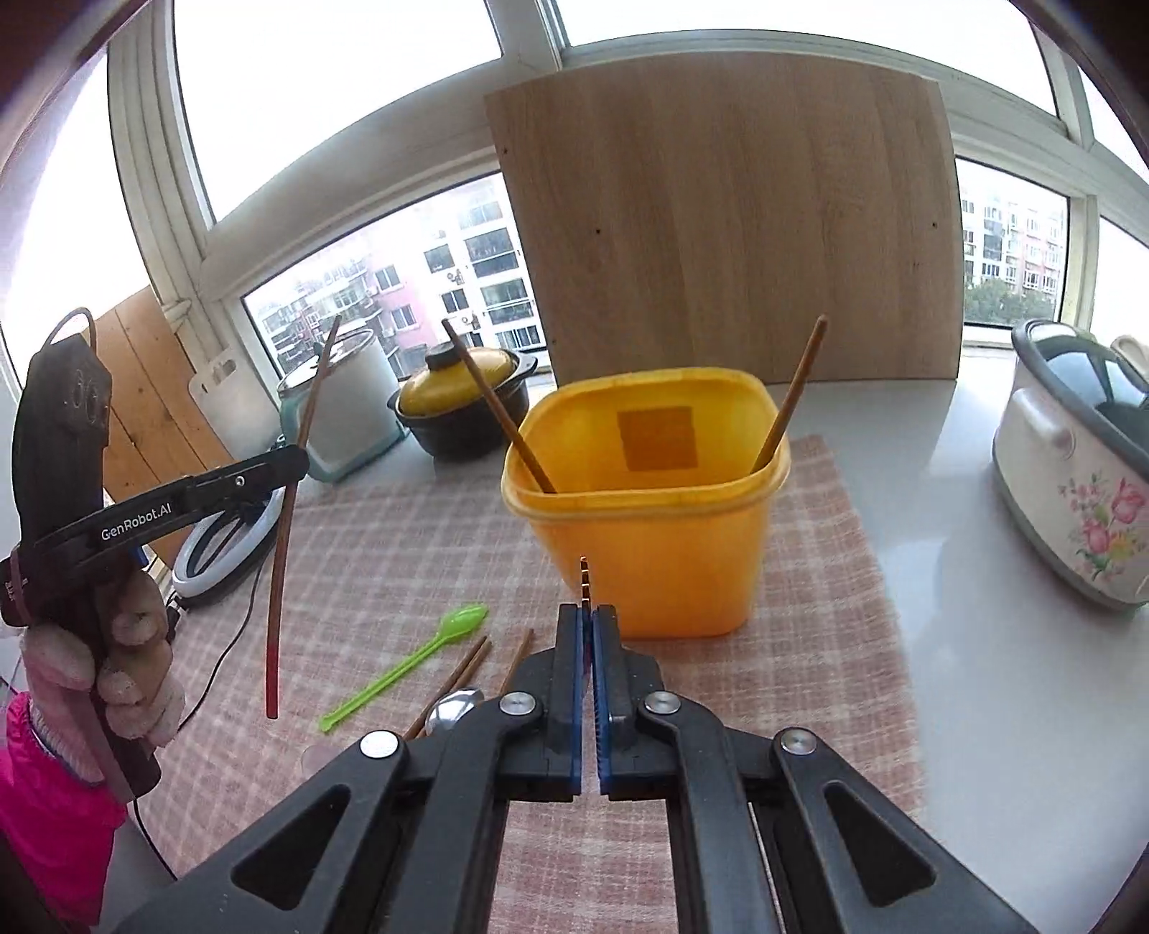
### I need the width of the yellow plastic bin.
121 millimeters.

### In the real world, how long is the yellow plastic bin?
170 millimeters.

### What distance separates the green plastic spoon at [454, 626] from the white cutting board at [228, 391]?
701 millimeters.

